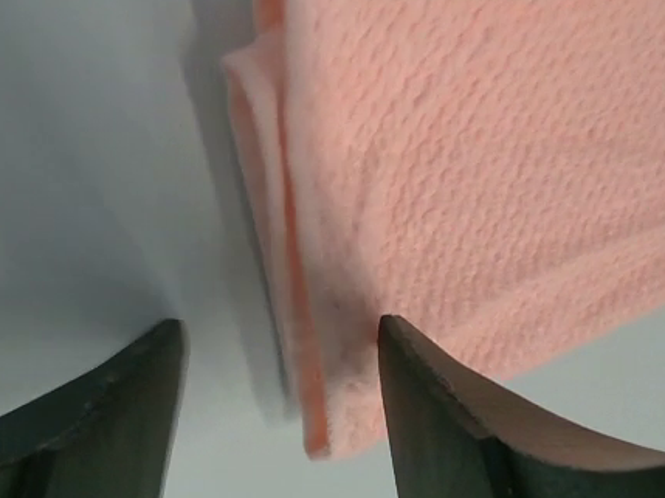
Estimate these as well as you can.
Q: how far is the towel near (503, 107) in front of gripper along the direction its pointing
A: 0.043 m
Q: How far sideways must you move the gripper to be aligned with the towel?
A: 0.060 m right
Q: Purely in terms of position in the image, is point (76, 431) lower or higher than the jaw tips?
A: lower
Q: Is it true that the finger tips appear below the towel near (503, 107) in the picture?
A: yes
